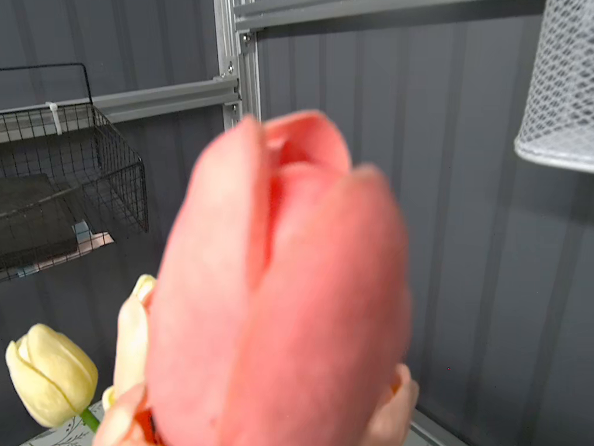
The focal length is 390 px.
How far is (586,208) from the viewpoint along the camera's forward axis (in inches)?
13.35

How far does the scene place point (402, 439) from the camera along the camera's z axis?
0.386 feet

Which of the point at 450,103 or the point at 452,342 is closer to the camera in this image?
the point at 450,103

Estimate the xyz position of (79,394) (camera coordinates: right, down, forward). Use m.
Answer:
(-0.099, 0.072, 0.167)

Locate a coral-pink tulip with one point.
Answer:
(282,306)

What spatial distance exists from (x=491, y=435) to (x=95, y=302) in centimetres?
51.6

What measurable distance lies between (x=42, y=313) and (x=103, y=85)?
291mm

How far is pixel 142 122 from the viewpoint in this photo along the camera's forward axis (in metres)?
0.509

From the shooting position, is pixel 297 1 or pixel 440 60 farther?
pixel 297 1

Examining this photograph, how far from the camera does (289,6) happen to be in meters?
0.478

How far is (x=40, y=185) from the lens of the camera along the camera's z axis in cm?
40.6

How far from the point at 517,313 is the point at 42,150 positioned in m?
0.535

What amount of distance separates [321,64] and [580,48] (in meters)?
0.291

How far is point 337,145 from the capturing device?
0.081 m

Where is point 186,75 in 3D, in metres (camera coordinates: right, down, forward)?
(-0.159, -0.196, 0.537)

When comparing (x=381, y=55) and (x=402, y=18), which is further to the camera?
(x=381, y=55)

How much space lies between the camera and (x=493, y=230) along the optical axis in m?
0.394

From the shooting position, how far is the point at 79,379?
0.548 ft
